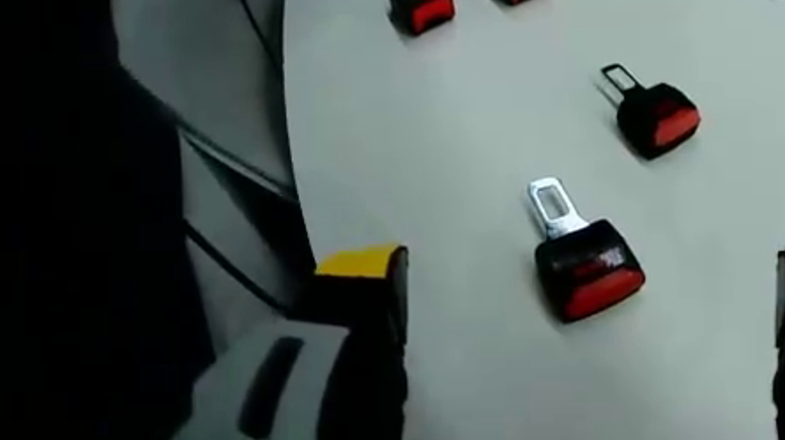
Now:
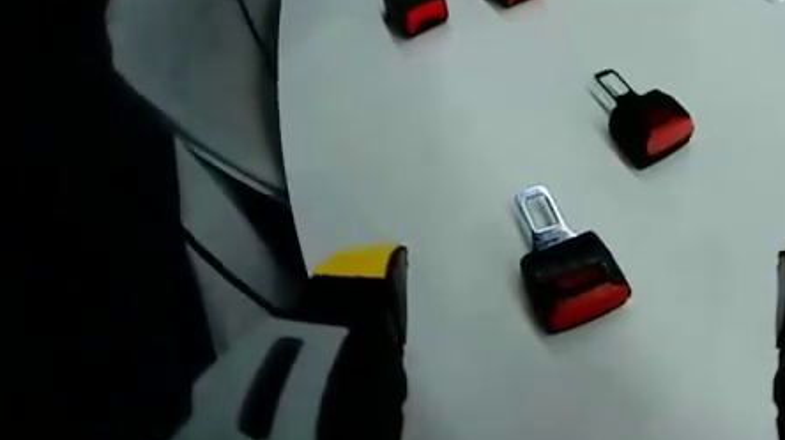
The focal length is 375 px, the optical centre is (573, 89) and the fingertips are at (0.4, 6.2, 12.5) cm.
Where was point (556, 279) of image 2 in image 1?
[571, 268]
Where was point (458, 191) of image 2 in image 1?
[468, 185]
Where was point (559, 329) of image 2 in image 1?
[574, 318]
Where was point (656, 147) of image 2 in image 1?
[664, 138]
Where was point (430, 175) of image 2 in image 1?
[439, 170]
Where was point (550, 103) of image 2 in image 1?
[558, 97]
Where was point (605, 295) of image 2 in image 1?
[619, 283]
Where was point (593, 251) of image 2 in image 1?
[606, 239]
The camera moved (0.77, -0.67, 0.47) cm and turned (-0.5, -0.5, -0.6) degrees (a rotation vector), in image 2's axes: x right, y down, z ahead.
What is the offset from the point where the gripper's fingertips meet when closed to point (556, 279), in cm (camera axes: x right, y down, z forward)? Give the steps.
In image 1: (571, 268)
Lens distortion: too large to triangulate
Depth by eye: about 17.5 cm
Right of the camera: about -0.9 cm
Down from the camera: about 9.8 cm
Offset = (right, down, depth) - fingertips = (-0.9, 9.8, 17.5) - (0.4, 6.2, 12.5) = (-1.3, 3.6, 5.0) cm
Between the fingers? no
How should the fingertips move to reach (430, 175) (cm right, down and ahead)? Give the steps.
In image 1: (439, 170)
Lens distortion: too large to triangulate
Depth by eye: about 23.8 cm
Right of the camera: about -9.8 cm
Down from the camera: about 5.9 cm
Offset = (right, down, depth) - fingertips = (-9.8, 5.9, 23.8) - (0.4, 6.2, 12.5) = (-10.2, -0.3, 11.3) cm
Between the fingers? no
